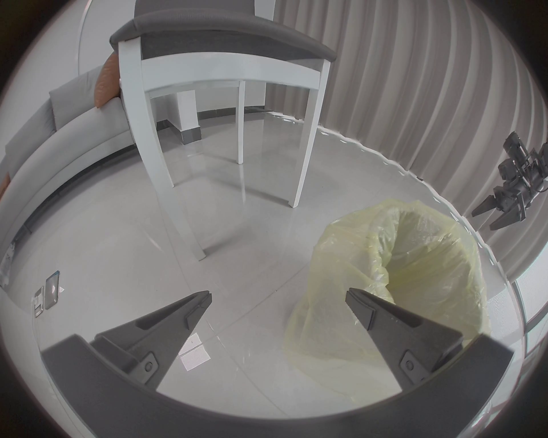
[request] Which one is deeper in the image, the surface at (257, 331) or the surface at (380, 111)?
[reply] the surface at (380, 111)
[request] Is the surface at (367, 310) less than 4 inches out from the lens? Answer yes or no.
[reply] yes
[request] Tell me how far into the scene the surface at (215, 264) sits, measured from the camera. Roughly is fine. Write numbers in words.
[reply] thirteen inches
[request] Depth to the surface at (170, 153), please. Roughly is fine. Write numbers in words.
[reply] twenty-nine inches
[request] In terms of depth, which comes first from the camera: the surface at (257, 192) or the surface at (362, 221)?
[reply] the surface at (362, 221)
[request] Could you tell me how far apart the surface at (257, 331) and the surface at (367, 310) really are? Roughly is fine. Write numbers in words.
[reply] eleven inches
